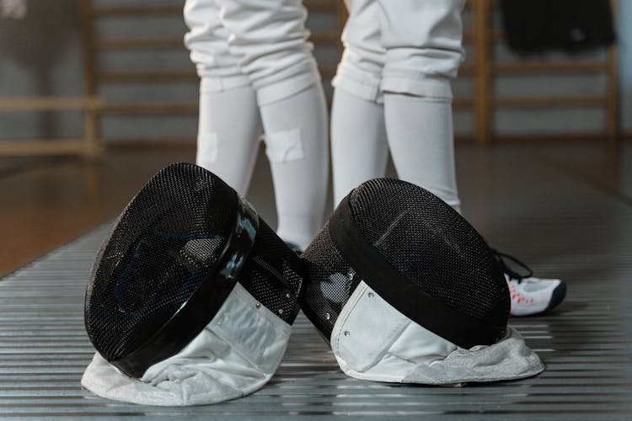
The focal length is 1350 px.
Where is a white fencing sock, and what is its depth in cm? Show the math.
Pixel: (297, 161)
Opposite edges: (297, 93), (302, 248)
Span in the image = √((302 - 297)² + (248 - 93)²) = 155 px
Real span ≈ 27.3 cm
Distance = focal length × real span / span in the image = 1350 × 27.3 / 155 = 237.8 cm
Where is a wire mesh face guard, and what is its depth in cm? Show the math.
Pixel: (182, 268)
Opposite edges: (88, 332), (258, 217)
Span in the image = √((258 - 88)² + (332 - 217)²) = 205 px
Real span ≈ 27.1 cm
Distance = focal length × real span / span in the image = 1350 × 27.1 / 205 = 178.5 cm
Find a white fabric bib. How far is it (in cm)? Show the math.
Pixel: (206, 360)
Opposite edges: (101, 396), (290, 328)
Span in the image = √((290 - 101)² + (396 - 328)²) = 201 px
Real span ≈ 26.5 cm
Distance = focal length × real span / span in the image = 1350 × 26.5 / 201 = 178.0 cm
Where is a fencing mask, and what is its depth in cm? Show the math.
Pixel: (411, 291)
Opposite edges: (327, 222), (521, 377)
Span in the image = √((521 - 327)² + (377 - 222)²) = 248 px
Real span ≈ 33.7 cm
Distance = focal length × real span / span in the image = 1350 × 33.7 / 248 = 183.4 cm
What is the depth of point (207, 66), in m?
2.454
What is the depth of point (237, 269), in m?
1.791
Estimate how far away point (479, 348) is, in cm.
182.3
